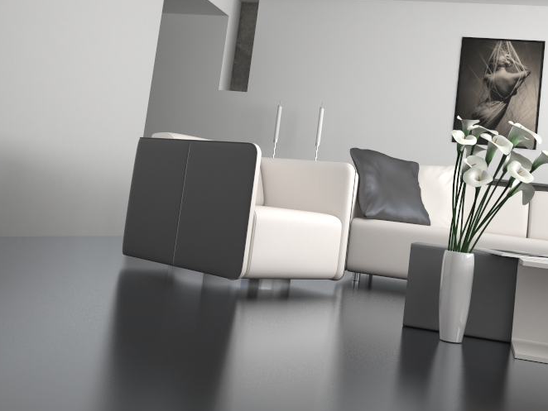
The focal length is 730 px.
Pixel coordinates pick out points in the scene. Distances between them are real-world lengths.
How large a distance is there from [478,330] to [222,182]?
1308mm

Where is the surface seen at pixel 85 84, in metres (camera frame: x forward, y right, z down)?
(5.18, -1.34, -0.86)

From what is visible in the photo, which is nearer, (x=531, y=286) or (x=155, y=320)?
(x=155, y=320)

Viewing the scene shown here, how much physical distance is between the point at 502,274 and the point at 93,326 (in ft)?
4.88

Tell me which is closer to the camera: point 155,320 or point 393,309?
point 155,320

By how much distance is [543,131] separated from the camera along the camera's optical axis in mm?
6403

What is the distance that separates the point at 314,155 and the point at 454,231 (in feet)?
14.9

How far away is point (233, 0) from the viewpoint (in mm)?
7454

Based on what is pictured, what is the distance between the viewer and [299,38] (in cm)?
715

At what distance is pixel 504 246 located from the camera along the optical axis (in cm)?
416

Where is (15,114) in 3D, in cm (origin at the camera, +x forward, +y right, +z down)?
(453, -159, -56)

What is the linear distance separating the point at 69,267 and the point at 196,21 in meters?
4.64

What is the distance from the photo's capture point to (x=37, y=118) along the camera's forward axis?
474cm

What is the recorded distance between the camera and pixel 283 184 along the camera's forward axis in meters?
4.06

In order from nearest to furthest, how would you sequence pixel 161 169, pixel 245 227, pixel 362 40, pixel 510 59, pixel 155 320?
1. pixel 155 320
2. pixel 245 227
3. pixel 161 169
4. pixel 510 59
5. pixel 362 40

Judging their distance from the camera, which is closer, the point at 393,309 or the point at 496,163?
the point at 393,309

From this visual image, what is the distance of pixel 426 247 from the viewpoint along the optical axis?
2808 millimetres

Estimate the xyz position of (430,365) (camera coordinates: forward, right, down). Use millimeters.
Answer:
(2116, 446, 452)

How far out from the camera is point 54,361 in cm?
167

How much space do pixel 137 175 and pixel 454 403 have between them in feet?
8.03

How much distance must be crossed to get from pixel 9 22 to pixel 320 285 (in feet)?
7.92

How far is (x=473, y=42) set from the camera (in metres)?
6.61

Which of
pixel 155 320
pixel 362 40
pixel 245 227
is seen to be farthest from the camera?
pixel 362 40
